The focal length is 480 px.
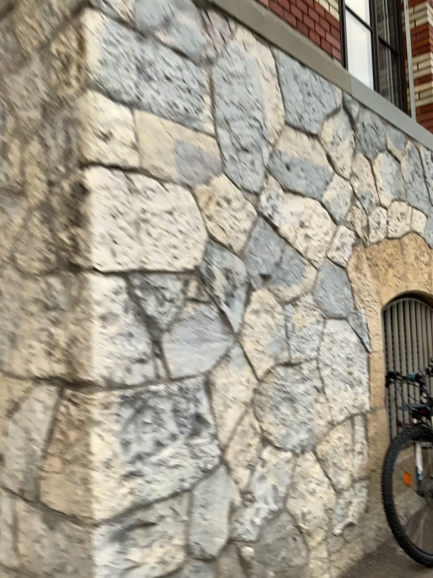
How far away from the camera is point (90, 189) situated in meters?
1.63

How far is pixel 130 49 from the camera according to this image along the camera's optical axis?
1.78 metres

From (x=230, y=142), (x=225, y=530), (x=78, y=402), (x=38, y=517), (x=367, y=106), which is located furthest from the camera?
(x=367, y=106)

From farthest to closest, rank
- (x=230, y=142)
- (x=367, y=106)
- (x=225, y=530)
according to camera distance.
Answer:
(x=367, y=106) → (x=230, y=142) → (x=225, y=530)

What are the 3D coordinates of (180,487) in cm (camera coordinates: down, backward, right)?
(76, -178, -13)

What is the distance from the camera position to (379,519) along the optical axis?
289cm

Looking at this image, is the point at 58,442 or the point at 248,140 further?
the point at 248,140

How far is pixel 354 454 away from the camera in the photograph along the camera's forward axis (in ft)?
8.90

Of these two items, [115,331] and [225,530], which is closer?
[115,331]

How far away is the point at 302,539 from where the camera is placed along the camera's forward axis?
7.58ft

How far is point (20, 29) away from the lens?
1.98 m

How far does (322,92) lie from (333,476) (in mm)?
2125

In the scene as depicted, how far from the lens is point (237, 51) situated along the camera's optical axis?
2219mm

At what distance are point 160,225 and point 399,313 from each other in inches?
87.5

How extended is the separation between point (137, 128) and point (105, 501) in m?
1.27

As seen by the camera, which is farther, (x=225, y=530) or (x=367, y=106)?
(x=367, y=106)

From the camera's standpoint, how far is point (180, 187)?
1.89 meters

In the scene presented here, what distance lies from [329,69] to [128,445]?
7.95 feet

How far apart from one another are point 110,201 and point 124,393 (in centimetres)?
65

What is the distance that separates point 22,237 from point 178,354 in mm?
808

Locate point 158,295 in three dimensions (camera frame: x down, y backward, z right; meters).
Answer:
(0.05, -1.77, -0.21)

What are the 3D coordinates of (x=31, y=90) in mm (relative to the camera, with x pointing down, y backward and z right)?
(-770, -1936, -738)

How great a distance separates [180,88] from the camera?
195cm
